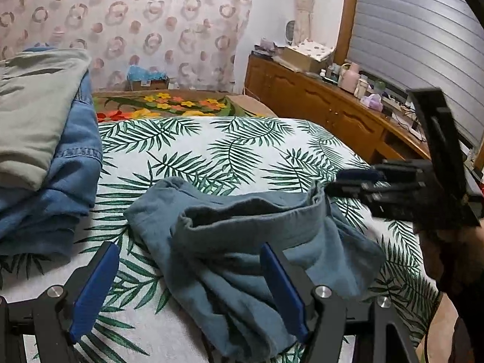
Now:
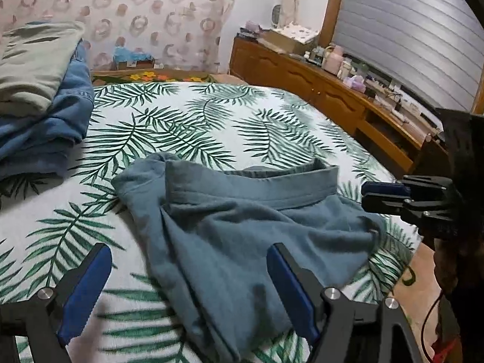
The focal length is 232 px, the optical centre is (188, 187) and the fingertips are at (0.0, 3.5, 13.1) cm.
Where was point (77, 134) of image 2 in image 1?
[82, 208]
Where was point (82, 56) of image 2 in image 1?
[87, 95]
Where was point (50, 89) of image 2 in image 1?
[45, 154]
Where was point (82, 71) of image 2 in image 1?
[87, 118]
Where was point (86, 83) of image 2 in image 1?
[91, 134]
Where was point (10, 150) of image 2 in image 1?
[2, 233]
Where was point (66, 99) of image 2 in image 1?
[66, 165]
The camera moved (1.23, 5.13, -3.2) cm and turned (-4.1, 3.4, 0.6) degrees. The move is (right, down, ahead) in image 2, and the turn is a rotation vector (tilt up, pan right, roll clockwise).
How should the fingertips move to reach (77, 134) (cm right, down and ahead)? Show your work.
Same point in image 1: (82, 208)
Lens distortion: too large to triangulate
Depth by eye: about 18.1 cm
Right of the camera: about -9.7 cm
Down from the camera: about -4.6 cm
From the fingertips = (right, down, depth) - fingertips = (-9.7, -4.6, 18.1) - (0.0, 3.5, 13.1) = (-9.7, -8.1, 5.0) cm
Between the fingers? no
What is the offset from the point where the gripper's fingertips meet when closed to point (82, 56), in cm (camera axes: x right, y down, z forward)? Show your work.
Same point in image 1: (87, 95)
Lens distortion: too large to triangulate
Depth by eye: about 22.3 cm
Right of the camera: about -12.7 cm
Down from the camera: about -15.7 cm
From the fingertips = (right, down, depth) - fingertips = (-12.7, -15.7, 22.3) - (0.0, 3.5, 13.1) = (-12.7, -19.2, 9.2) cm
Between the fingers? no
